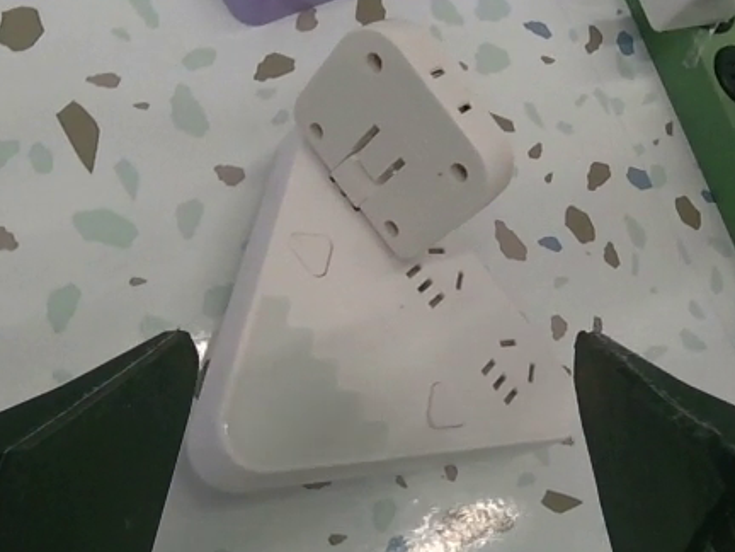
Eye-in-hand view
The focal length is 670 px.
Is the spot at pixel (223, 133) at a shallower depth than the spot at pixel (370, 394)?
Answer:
No
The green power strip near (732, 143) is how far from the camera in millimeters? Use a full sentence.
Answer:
Along the camera's viewing axis, the green power strip near (732, 143) is 316 millimetres out.
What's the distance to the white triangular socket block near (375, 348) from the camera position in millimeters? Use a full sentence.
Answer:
From the lens, the white triangular socket block near (375, 348) is about 209 millimetres away.
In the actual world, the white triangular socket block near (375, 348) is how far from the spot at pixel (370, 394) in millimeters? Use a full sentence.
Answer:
The actual distance between the white triangular socket block near (375, 348) and the spot at pixel (370, 394) is close to 15 millimetres.
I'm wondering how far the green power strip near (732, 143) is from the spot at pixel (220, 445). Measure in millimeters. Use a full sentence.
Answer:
The distance separating the spot at pixel (220, 445) and the green power strip near (732, 143) is roughly 283 millimetres.
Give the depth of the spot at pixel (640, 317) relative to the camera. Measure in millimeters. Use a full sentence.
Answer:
The depth of the spot at pixel (640, 317) is 298 millimetres.
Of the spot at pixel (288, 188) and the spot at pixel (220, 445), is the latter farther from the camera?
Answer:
No
